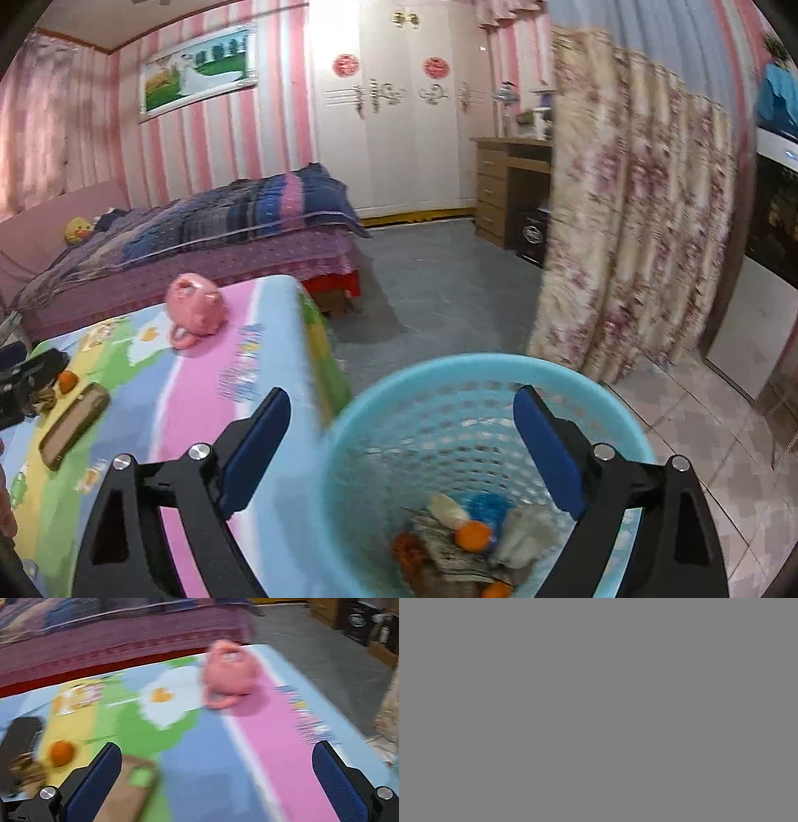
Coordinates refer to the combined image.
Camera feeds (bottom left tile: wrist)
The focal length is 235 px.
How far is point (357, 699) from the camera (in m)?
1.08
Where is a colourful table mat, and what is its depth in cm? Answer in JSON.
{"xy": [253, 779], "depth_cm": 23.8}
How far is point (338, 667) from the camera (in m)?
1.35
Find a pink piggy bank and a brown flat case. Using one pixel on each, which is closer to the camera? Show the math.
Pink piggy bank: at (231, 673), depth: about 32.7 cm
Brown flat case: at (117, 813), depth: about 20.1 cm
Comparison: 20.1 < 32.7
Closer: brown flat case
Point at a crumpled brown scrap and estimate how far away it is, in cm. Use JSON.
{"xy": [26, 772], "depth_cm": 20.4}
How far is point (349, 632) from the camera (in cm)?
172.1
